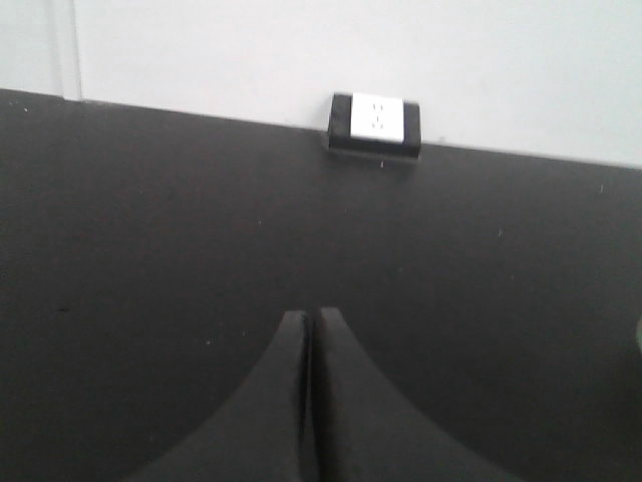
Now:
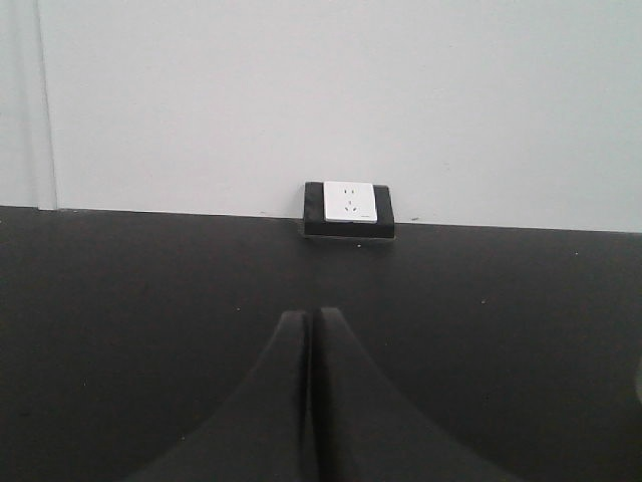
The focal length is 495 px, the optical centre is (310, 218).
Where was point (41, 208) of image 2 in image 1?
[66, 98]
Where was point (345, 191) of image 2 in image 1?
[374, 106]
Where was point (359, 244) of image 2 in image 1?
[383, 163]
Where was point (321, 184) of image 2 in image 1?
[350, 96]
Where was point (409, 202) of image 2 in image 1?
[437, 120]
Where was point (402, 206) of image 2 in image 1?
[430, 124]
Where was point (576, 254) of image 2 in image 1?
[601, 190]
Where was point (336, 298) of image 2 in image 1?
[355, 220]
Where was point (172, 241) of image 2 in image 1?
[196, 146]
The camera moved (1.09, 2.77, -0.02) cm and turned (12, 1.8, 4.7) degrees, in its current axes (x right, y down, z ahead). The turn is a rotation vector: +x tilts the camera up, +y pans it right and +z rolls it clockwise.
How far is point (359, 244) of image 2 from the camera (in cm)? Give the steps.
In image 1: (383, 163)
Lens distortion: small
With the camera's turn undone = (383, 163) rotated by (-12, -1.8, -4.7) degrees = (367, 262)
Shift in y = 262 - 244 = 18 px
Pixels from centre = 262 - 218 = 44 px
Depth = (focal length * move down - pixels from centre * move ahead) / shift = (495 * 2.77 - 44 * (-0.02)) / 18 = (1371.15 - (-0.88)) / 18 = 1372.03 / 18 = 76.2 cm
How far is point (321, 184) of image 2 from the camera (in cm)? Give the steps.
In image 1: (350, 96)
Lens distortion: small
With the camera's turn undone = (350, 96) rotated by (-12, -1.8, -4.7) degrees = (328, 200)
Shift in y = 200 - 184 = 16 px
Pixels from centre = 200 - 218 = -18 px
Depth = (focal length * move down - pixels from centre * move ahead) / shift = (495 * 2.77 - (-18) * (-0.02)) / 16 = (1371.15 - 0.36) / 16 = 1370.79 / 16 = 85.7 cm
